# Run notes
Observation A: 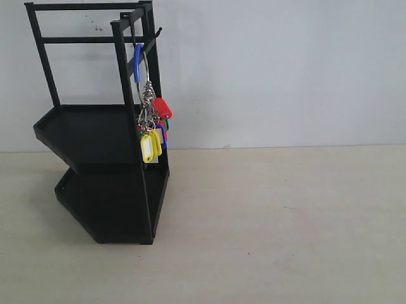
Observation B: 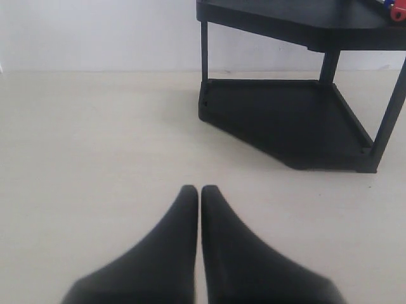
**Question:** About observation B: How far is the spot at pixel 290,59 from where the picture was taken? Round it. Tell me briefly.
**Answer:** Estimated at 0.65m.

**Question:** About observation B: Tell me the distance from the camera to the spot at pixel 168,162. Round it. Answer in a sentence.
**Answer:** The depth is 0.42m.

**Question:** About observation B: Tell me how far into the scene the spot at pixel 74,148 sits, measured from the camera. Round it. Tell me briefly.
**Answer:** 0.45m from the camera.

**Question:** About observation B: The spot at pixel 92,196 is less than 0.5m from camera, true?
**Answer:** Yes.

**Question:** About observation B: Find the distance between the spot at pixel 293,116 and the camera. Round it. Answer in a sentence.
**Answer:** I'd estimate 0.49m.

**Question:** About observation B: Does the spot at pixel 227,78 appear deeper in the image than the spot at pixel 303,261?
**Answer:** Yes.

